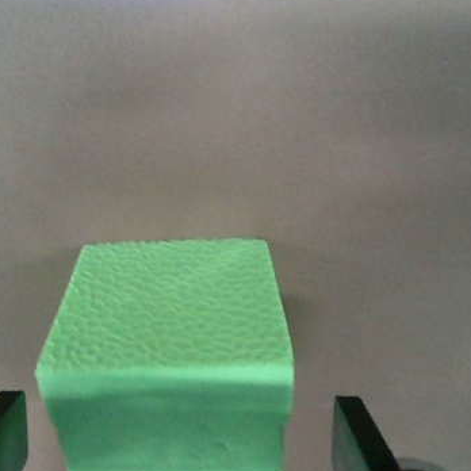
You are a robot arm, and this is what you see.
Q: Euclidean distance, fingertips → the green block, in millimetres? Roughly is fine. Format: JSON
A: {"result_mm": 60}
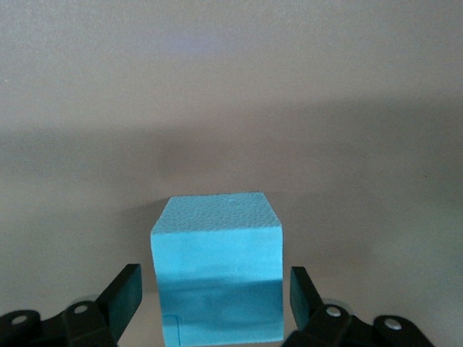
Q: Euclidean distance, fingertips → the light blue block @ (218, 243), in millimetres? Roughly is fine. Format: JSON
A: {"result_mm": 54}
